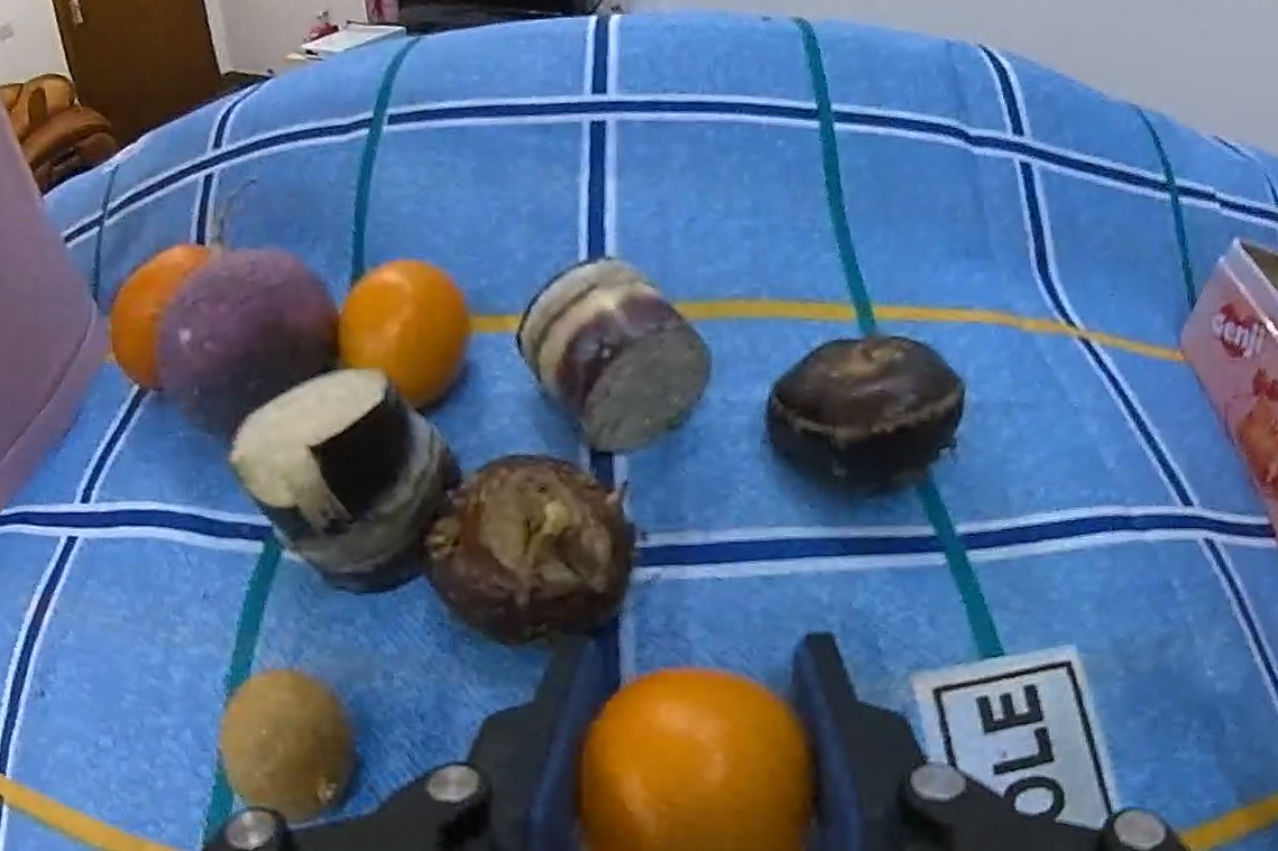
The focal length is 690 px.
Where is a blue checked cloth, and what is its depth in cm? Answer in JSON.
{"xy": [705, 105], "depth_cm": 21.0}
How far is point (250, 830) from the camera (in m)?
0.063
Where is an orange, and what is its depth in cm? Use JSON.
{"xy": [699, 769], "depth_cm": 8.8}
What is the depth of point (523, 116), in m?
0.204
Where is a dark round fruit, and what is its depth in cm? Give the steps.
Location: (867, 409)
Endpoints: (772, 390), (957, 427)
Apparent size = √((957 − 772)² + (427 − 390)²) = 189 px
True size ≈ 4.3 cm
Distance from the camera = focal length × true size ÷ apparent size = 690 × 4.3 ÷ 189 = 15.7 cm
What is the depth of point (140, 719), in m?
0.106
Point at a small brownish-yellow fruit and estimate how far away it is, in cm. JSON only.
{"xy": [287, 733], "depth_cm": 9.4}
